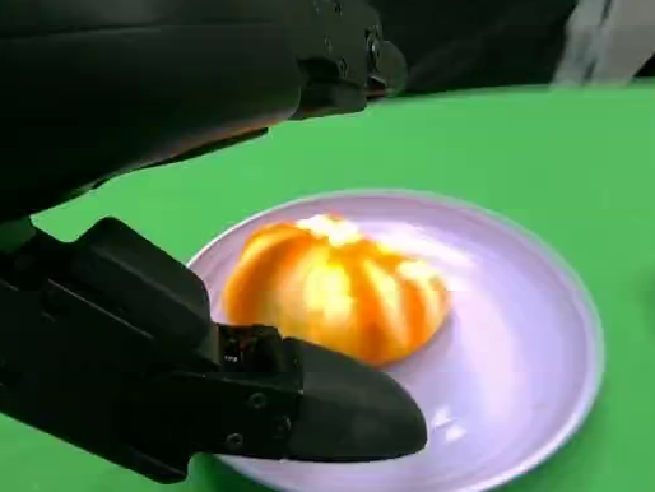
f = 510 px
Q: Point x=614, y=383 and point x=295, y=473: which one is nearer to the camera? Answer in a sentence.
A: Between point x=295, y=473 and point x=614, y=383, the nearer to the camera turns out to be point x=295, y=473.
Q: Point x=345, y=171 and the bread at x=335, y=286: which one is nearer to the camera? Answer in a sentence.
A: Between the bread at x=335, y=286 and point x=345, y=171, the nearer to the camera turns out to be the bread at x=335, y=286.
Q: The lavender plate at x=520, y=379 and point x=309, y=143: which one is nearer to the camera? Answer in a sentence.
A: Between point x=309, y=143 and the lavender plate at x=520, y=379, the nearer to the camera turns out to be the lavender plate at x=520, y=379.
